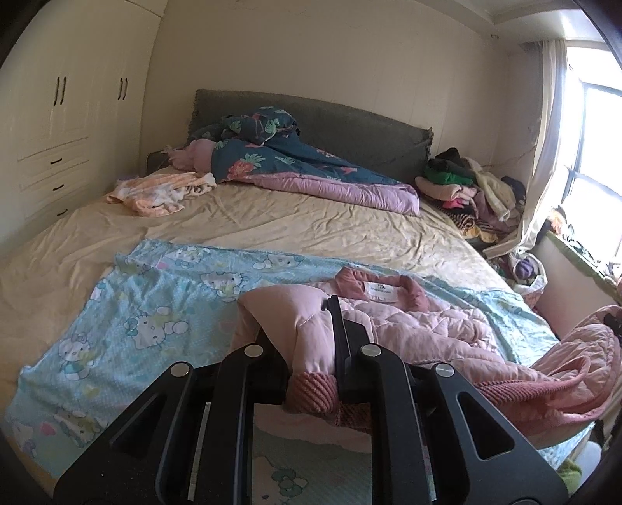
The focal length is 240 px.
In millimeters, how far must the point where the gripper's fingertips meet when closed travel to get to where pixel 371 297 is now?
431

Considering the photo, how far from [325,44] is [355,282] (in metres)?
2.222

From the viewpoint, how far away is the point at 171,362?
30.1 centimetres

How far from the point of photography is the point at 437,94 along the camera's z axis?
1.787m

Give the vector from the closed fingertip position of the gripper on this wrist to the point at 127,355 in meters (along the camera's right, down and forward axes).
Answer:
(-0.302, 0.143, 0.149)

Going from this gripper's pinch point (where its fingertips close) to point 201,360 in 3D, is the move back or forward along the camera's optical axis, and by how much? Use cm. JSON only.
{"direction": "forward", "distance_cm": 19.1}

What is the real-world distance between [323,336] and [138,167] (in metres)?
2.875

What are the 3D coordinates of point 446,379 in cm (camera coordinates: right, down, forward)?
(4.2, 4.1, 5.8)

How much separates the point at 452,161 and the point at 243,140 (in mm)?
1656

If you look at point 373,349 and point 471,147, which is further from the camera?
point 471,147

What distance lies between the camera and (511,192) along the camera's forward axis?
1511 millimetres

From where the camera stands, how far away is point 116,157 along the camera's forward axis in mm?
1612

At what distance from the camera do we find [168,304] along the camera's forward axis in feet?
1.339

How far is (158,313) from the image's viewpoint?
1.252 feet

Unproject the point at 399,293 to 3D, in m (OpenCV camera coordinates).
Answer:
(0.218, 0.113, 0.557)

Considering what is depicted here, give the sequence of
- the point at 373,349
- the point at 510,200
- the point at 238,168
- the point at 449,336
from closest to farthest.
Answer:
the point at 373,349
the point at 449,336
the point at 238,168
the point at 510,200

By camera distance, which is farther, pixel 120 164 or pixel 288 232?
pixel 120 164

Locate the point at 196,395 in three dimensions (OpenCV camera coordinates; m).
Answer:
(-0.036, 0.047, 0.060)

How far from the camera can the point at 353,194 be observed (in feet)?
4.080

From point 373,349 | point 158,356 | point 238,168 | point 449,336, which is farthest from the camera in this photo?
point 238,168

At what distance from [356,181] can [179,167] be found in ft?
3.656

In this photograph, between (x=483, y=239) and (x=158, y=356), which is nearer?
(x=158, y=356)

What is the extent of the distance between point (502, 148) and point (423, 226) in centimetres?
194.5

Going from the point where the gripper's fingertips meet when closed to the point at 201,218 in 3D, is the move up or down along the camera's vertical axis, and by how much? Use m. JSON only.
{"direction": "up", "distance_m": 0.142}

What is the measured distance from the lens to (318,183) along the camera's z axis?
121.5 centimetres

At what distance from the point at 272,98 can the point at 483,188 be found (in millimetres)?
1882

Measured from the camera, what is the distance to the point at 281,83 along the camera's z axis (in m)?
1.763
